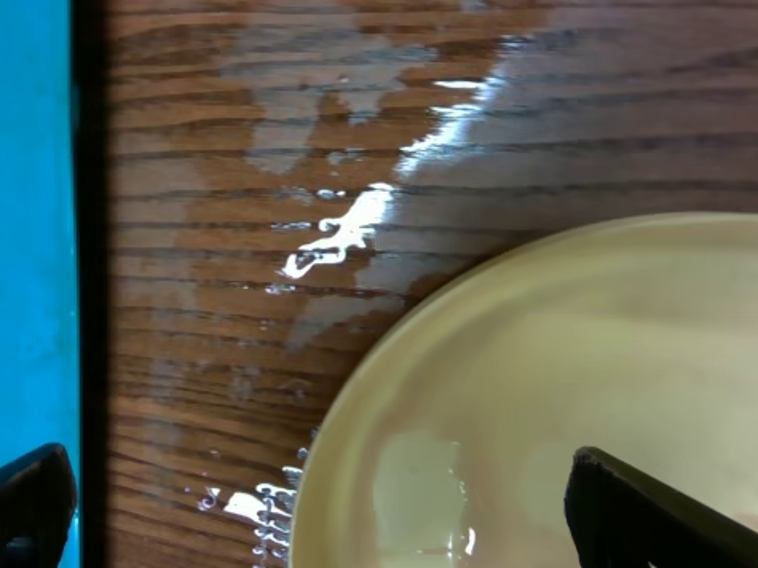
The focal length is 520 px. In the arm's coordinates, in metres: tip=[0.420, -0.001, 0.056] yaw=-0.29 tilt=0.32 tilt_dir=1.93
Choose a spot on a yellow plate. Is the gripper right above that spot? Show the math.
Yellow plate: pixel (632, 340)
Spot straight below the gripper: (351, 386)
Error right in the picture ≈ 0.071 m
Error up in the picture ≈ 0.015 m
Picture right, in the arm's axes = (cos(yaw), sin(yaw)) = (cos(-0.29), sin(-0.29)) = (0.958, -0.286)
Picture up, in the arm's axes = (-sin(yaw), cos(yaw)) = (0.286, 0.958)
Move = error right · picture right + error up · picture up = 0.071 · (0.958, -0.286) + 0.015 · (0.286, 0.958) = (0.072, -0.006) m
New position = tip + move = (0.420, -0.001) + (0.072, -0.006) = (0.492, -0.007) m
Distance to move = √(0.072² + (-0.006)²) = 0.072 m
Lined up (within 0.02 m)? 0.072 ≥ 0.02, so no
